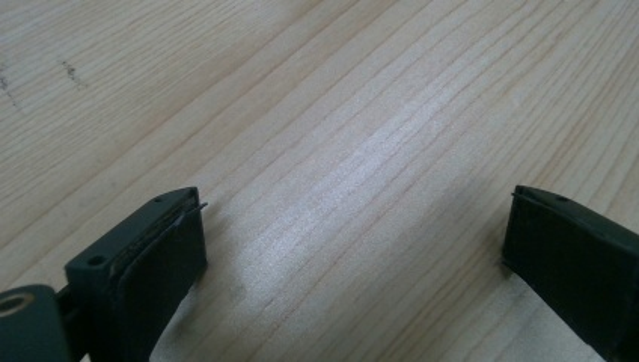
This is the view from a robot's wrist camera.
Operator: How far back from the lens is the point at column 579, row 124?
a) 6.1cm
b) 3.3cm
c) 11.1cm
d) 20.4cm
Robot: c)
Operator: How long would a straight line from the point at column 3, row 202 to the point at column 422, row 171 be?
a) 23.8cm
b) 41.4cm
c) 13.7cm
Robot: c)
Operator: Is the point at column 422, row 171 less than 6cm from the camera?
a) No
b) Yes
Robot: a)
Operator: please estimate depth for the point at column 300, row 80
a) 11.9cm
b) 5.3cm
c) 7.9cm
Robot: a)
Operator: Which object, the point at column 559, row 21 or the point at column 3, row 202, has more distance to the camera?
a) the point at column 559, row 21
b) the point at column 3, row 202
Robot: a)
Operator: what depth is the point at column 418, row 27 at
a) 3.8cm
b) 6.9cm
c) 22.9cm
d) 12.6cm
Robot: d)
